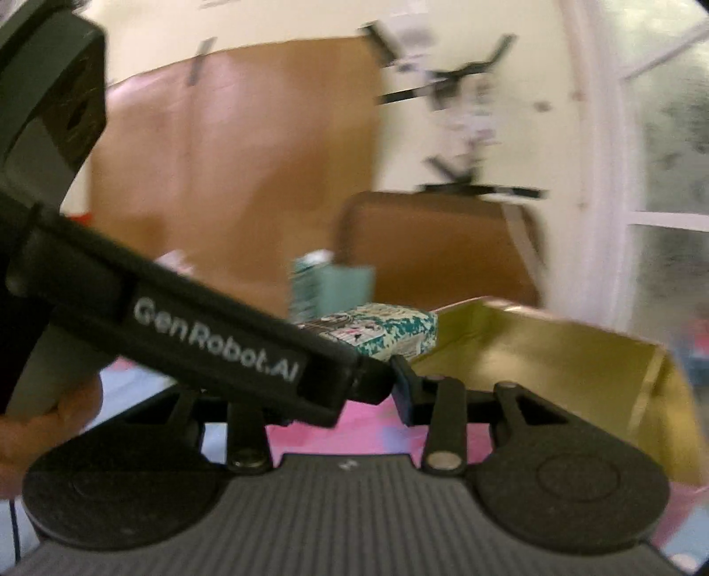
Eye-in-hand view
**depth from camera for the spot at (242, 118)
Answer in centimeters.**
About 55.2 cm

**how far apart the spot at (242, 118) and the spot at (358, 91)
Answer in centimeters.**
About 22.5 cm

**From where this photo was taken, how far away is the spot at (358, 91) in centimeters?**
About 50.6 cm

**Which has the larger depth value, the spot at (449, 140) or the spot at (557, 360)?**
The spot at (449, 140)

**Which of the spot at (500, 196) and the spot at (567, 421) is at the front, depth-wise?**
The spot at (567, 421)

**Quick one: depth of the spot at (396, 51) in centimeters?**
About 49.5 cm

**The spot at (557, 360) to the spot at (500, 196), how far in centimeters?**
About 29.2 cm

